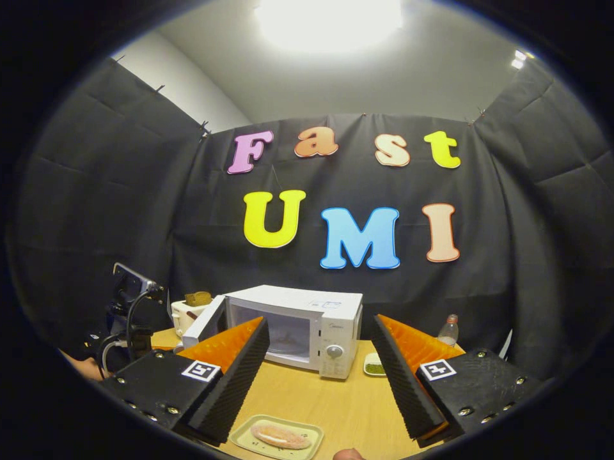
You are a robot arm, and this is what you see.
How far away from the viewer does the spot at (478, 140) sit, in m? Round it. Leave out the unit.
0.72
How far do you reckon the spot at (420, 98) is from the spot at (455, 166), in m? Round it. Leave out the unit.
1.61
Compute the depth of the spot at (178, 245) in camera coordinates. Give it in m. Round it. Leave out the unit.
1.01
